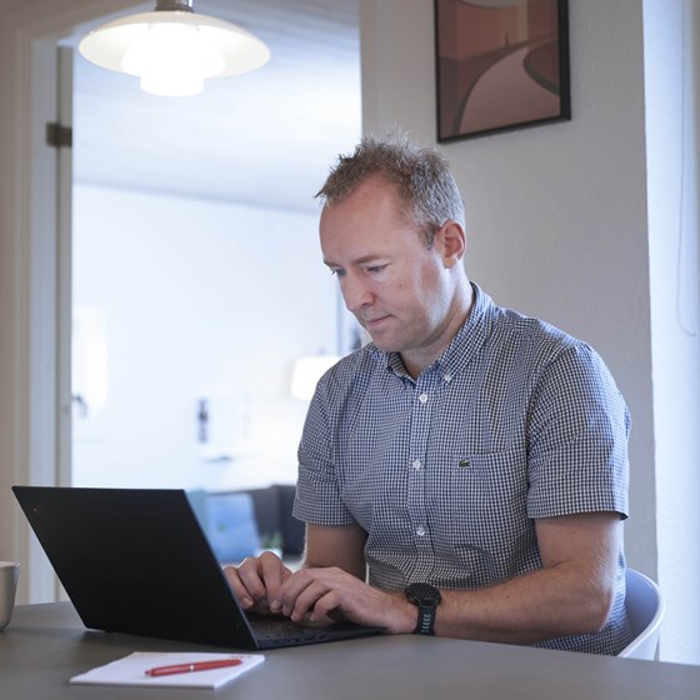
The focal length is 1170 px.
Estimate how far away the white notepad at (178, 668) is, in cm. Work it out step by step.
Edges: (70, 683), (264, 656)
True span parallel to the image plane ≈ 20.7 cm
Span in pixels = √((264 - 70)² + (683 - 656)²) = 196 px
Distance = focal length × true span / span in pixels = 1170 × 20.7 / 196 = 123.6 cm
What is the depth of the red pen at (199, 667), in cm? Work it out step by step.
Edges: (144, 673), (241, 661)
True span parallel to the image plane ≈ 10.4 cm
Span in pixels = √((241 - 144)² + (673 - 661)²) = 98 px
Distance = focal length × true span / span in pixels = 1170 × 10.4 / 98 = 124.2 cm
